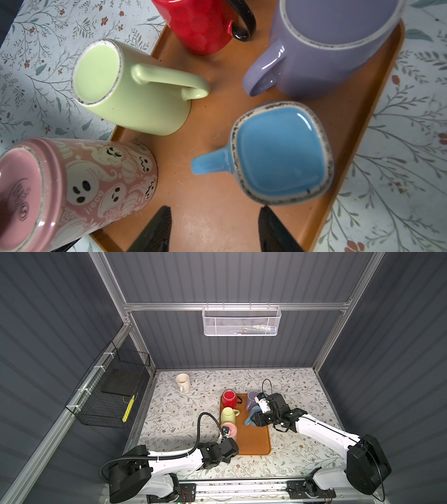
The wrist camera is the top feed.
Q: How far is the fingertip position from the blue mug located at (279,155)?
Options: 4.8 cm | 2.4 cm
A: 4.8 cm
